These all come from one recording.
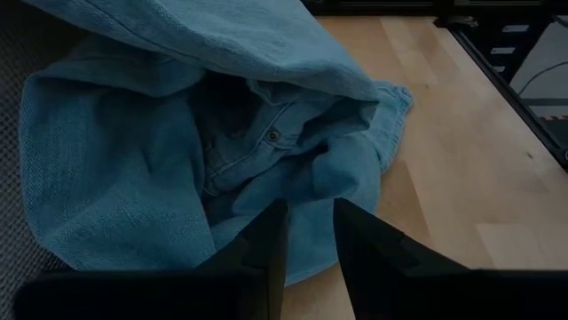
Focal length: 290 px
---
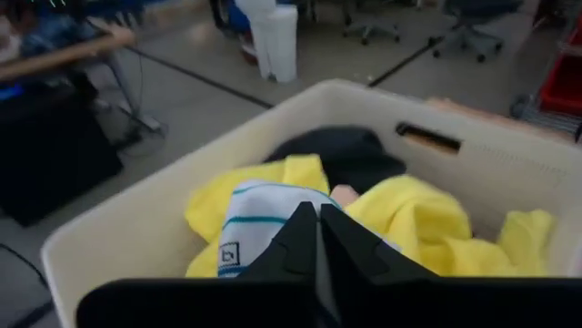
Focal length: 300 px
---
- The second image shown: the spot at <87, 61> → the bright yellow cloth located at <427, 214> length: 207.7 cm
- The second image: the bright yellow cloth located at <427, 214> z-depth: 26.2 cm
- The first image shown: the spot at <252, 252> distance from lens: 6.5 cm
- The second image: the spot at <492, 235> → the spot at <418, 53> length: 291.8 cm
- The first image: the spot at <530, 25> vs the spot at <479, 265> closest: the spot at <479, 265>
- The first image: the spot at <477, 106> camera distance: 36.8 cm
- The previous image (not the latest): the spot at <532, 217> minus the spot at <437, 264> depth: 19.7 cm
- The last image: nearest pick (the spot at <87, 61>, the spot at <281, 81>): the spot at <87, 61>
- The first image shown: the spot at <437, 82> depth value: 40.9 cm
